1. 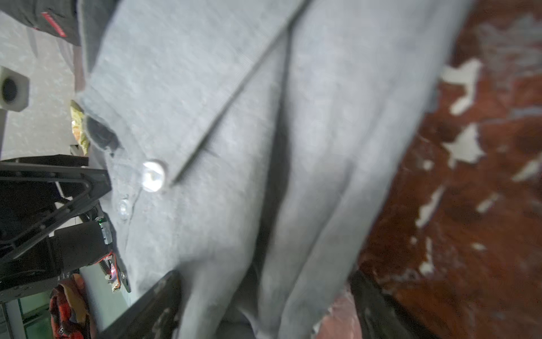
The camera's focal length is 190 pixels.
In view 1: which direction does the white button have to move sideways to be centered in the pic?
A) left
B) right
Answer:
B) right
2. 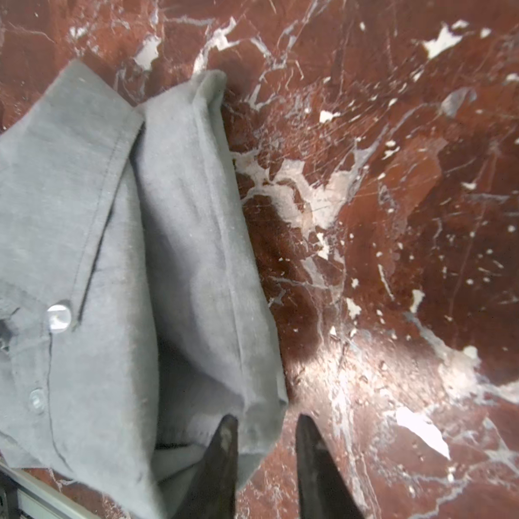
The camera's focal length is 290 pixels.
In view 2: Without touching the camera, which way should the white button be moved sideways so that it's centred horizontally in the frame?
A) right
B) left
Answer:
A) right
